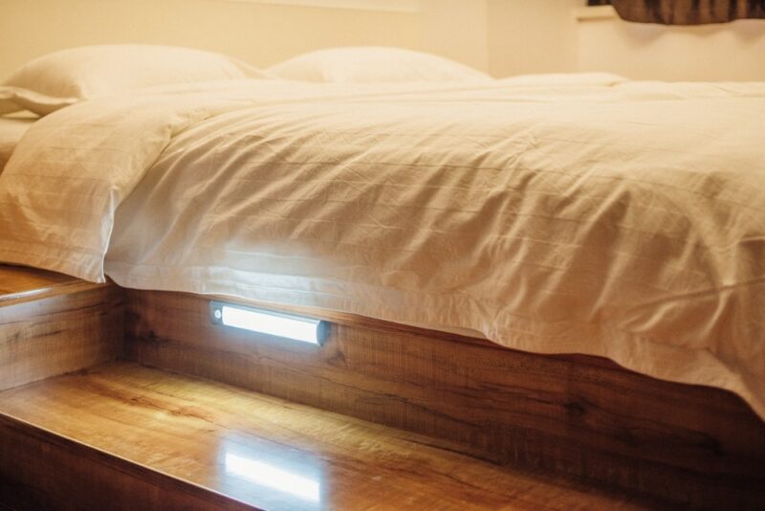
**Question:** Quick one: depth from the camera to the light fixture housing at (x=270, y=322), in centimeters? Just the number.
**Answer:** 232.3

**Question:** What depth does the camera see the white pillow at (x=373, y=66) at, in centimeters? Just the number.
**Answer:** 360.0

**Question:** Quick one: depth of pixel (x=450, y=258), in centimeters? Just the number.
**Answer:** 207.0

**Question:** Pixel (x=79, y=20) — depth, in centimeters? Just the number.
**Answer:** 344.4

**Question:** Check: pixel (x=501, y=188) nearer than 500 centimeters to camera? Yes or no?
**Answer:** yes

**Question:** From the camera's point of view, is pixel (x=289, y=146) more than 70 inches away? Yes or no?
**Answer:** yes

